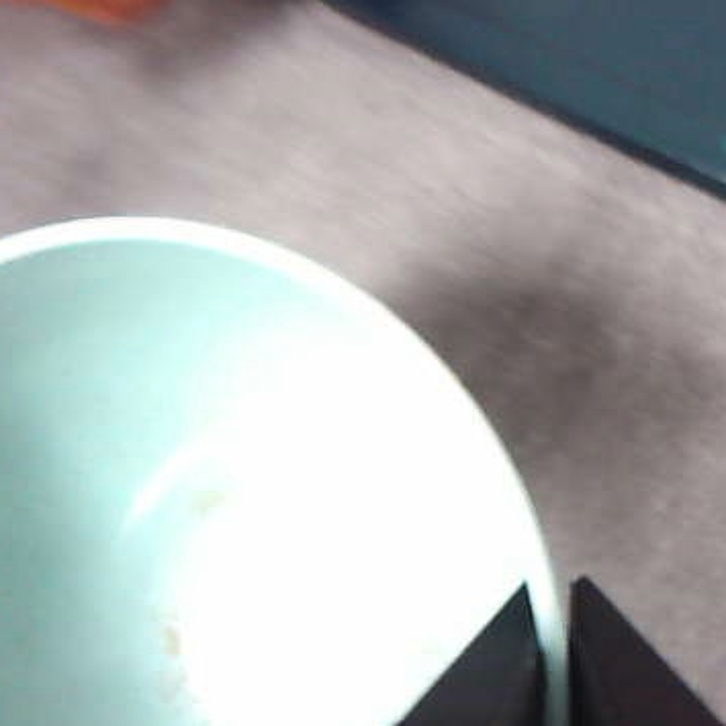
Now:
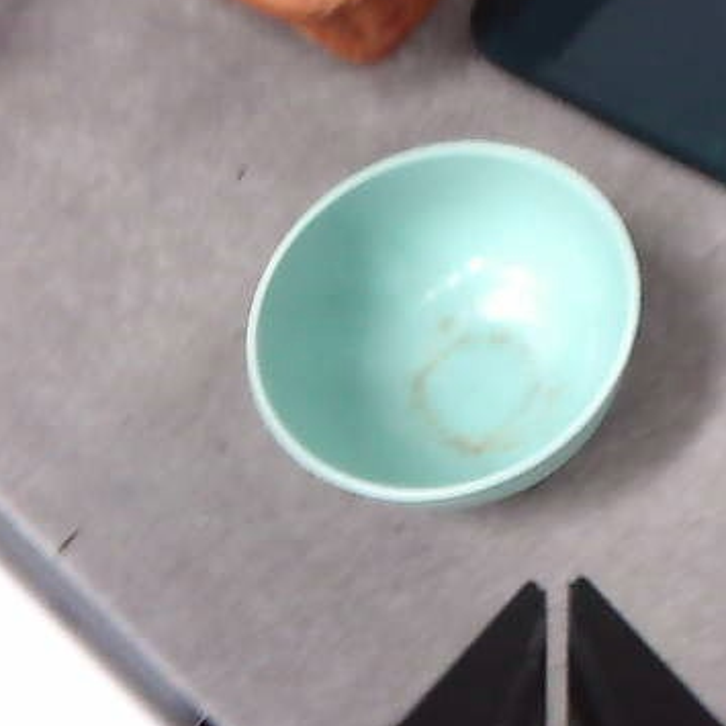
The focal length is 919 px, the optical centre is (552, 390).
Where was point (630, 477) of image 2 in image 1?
out of view
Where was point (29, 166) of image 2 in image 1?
out of view
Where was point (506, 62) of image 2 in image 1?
[348, 3]
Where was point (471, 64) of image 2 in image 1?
[291, 9]
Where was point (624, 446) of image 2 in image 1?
out of view
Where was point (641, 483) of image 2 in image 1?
out of view
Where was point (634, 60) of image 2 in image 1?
out of view
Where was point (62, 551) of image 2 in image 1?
out of view
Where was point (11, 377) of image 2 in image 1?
out of view
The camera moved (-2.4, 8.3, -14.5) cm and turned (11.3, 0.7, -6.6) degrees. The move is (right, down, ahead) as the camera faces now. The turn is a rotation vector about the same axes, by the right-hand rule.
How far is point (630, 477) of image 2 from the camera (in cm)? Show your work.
Match in image 1: out of view, so can't triangulate
Depth ≈ 30.5 cm
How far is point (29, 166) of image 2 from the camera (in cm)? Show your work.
Match in image 1: out of view, so can't triangulate
Depth ≈ 40.2 cm
